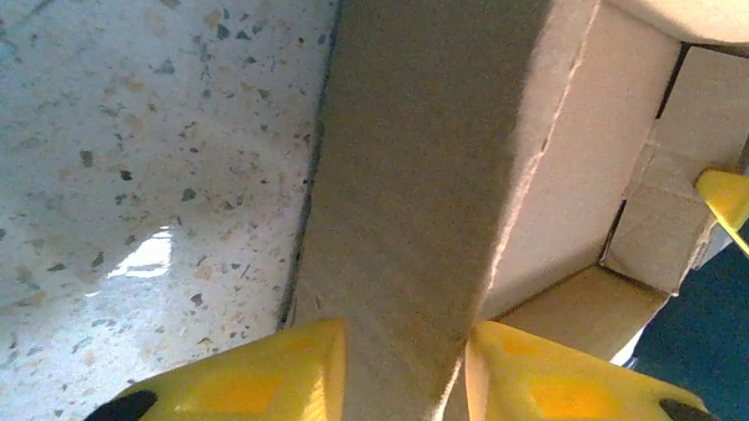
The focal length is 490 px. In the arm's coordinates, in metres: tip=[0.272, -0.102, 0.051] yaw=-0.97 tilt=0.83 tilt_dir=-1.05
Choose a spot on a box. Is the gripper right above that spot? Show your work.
Box: pixel (508, 100)
Spot straight below the gripper: (406, 346)
Error right in the image ~ 0.016 m
Error up in the image ~ 0.048 m
Image right, in the arm's axes = (cos(yaw), sin(yaw)) = (cos(-0.97), sin(-0.97)) = (0.565, -0.825)
Image up, in the arm's axes = (-sin(yaw), cos(yaw)) = (0.825, 0.565)
Move = error right * image right + error up * image up = 0.016 * (0.565, -0.825) + 0.048 * (0.825, 0.565) = (0.049, 0.014) m
Goal = tip + move = (0.272, -0.102) + (0.049, 0.014) = (0.321, -0.088) m
Distance to move = sqrt(0.049**2 + 0.014**2) = 0.051 m
Lined up (within 0.02 m)? 0.051 >= 0.02, so no
